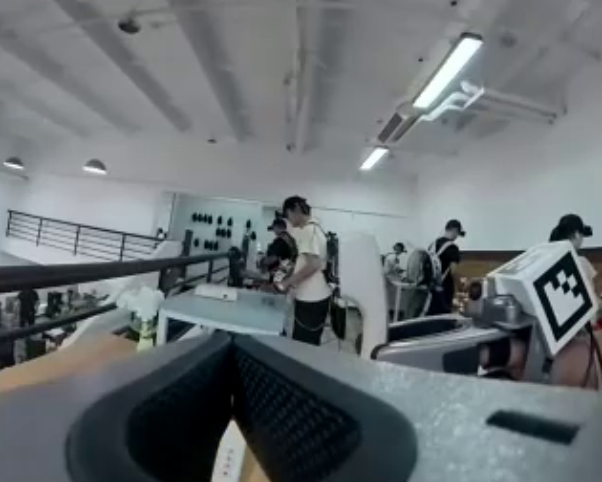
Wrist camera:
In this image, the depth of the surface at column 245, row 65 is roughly 11.7 ft.
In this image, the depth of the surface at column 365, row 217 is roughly 20.4 ft.
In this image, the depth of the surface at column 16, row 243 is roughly 17.8 ft.
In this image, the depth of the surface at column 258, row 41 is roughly 9.8 ft.
